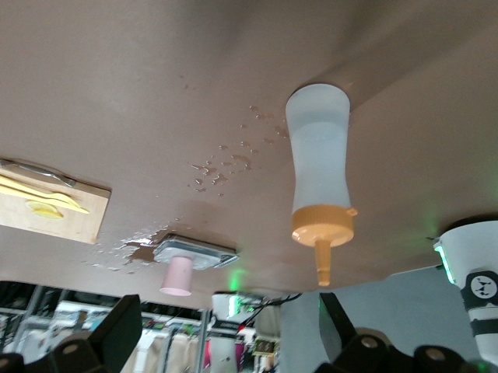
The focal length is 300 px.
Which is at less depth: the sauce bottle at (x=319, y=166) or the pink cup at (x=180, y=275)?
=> It's the sauce bottle.
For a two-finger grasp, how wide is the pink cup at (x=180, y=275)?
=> Best guess: 6.4 cm.
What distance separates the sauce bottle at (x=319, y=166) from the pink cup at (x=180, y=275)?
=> Straight line: 55.7 cm.
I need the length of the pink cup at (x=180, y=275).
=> My estimate is 9.3 cm.
